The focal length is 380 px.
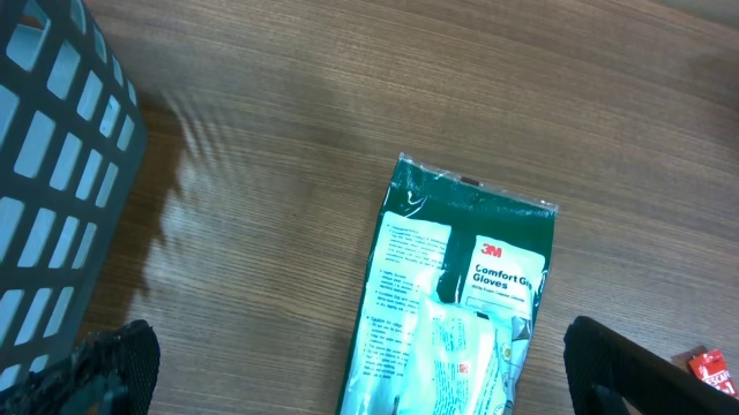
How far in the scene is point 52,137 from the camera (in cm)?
16.2

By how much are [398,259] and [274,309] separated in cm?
9.6

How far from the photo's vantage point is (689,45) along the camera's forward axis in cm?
37.4

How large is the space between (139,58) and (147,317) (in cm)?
19.8

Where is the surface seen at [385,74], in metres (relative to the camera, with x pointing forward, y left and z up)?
(0.318, -0.013, 0.114)

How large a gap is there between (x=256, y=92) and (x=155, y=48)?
0.087 meters

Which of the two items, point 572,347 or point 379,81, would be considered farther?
point 379,81

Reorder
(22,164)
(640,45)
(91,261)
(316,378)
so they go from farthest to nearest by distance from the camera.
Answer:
1. (640,45)
2. (316,378)
3. (91,261)
4. (22,164)

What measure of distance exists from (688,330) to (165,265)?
41.7 centimetres

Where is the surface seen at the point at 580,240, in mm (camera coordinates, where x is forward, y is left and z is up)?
(312, -176, -27)

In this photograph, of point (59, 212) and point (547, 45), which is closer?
point (59, 212)

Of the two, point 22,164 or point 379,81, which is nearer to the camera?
point 22,164

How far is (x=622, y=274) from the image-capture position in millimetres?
311

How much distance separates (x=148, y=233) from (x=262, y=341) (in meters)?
0.112

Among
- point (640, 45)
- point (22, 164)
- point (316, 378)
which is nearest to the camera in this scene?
point (22, 164)

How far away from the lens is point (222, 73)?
29.7 centimetres

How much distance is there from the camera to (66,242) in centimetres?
19.0

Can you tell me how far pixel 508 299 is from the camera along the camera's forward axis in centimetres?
27.6

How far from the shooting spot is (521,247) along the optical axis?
0.287 meters

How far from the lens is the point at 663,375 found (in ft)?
0.221

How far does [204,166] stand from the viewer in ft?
0.920

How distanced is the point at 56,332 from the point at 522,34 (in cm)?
41.5

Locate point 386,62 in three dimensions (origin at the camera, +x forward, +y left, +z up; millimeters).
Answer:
(321, -14, 125)
